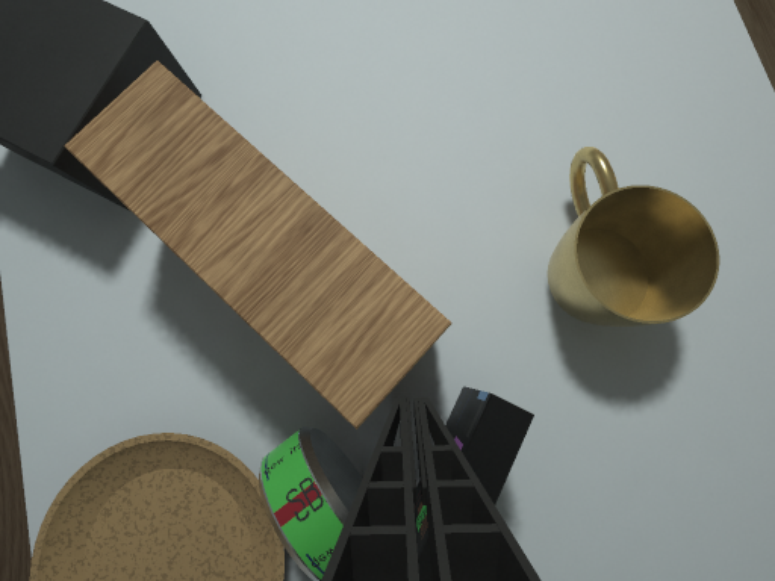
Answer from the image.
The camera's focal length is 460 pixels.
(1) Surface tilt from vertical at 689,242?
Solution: 2 deg.
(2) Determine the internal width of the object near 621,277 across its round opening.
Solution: 0.078 m.
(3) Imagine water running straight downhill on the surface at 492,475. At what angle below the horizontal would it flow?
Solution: 0 deg.
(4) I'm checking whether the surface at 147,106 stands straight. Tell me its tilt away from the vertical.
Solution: 90 deg.
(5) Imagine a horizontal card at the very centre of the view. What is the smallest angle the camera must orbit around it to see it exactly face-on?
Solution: 10 deg.
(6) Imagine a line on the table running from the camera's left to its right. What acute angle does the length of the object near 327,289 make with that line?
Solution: 43 deg.
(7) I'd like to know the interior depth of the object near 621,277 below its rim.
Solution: 0.062 m.
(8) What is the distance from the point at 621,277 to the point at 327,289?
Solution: 0.216 m.
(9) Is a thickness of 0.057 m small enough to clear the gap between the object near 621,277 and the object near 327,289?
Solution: Yes.
